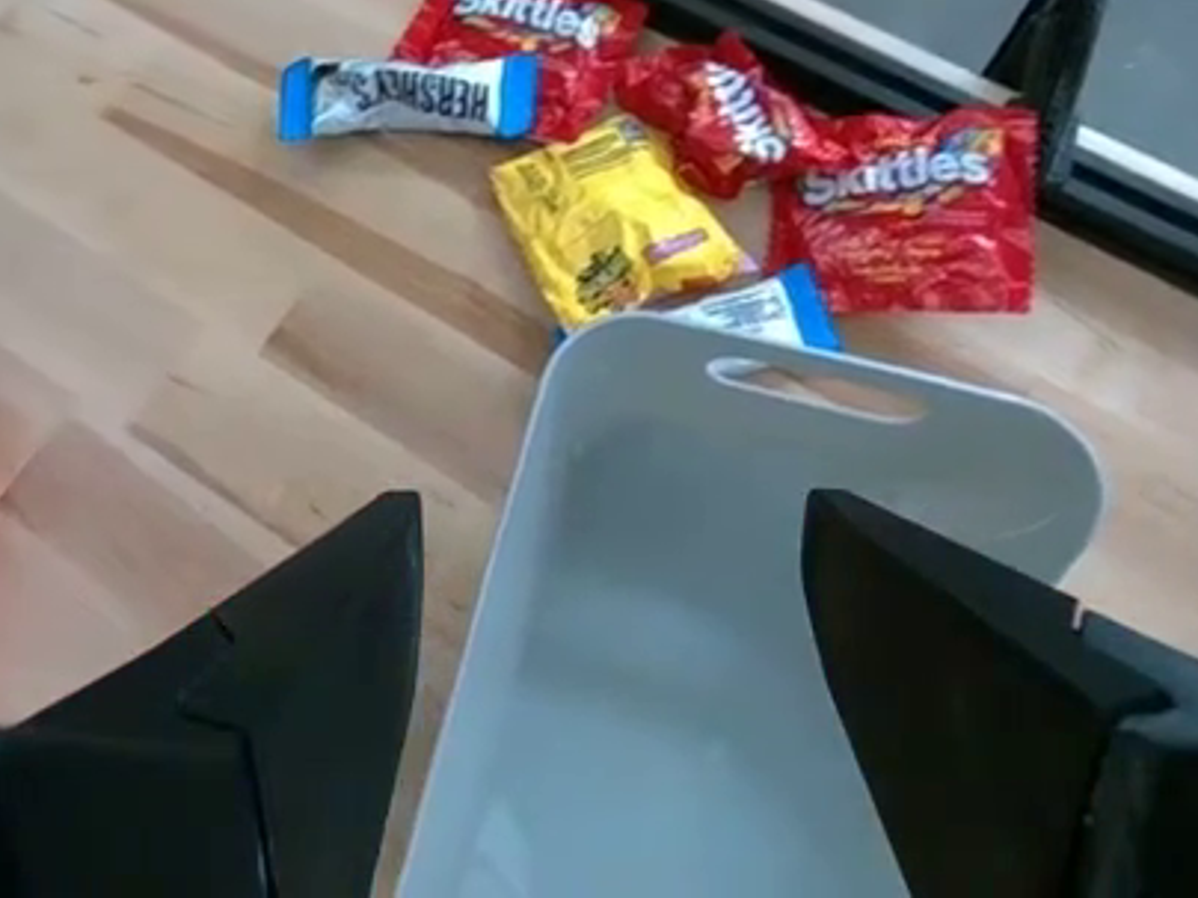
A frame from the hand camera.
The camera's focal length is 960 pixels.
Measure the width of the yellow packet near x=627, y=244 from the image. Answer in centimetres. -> 5.8
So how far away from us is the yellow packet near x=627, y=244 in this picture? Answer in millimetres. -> 320
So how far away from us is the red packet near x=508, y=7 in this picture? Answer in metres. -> 0.361
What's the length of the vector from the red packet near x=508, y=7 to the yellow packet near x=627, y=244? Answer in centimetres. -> 11.0
